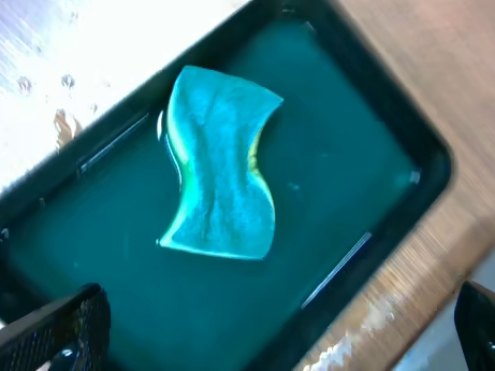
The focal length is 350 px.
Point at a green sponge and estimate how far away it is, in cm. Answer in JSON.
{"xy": [220, 168], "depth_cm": 21.3}
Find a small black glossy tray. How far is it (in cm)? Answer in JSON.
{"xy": [369, 188], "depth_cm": 27.5}
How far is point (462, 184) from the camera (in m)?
0.304
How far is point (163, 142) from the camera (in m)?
0.237
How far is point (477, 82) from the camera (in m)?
0.317
